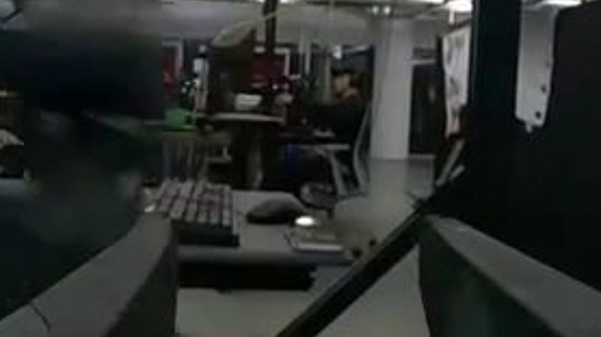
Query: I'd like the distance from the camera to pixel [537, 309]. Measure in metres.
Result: 0.077 m.
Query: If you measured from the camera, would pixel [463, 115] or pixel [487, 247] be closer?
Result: Pixel [487, 247].
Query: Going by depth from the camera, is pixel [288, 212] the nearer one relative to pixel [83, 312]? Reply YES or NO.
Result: NO.
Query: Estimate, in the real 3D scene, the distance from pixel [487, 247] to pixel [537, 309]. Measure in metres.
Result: 0.019 m.
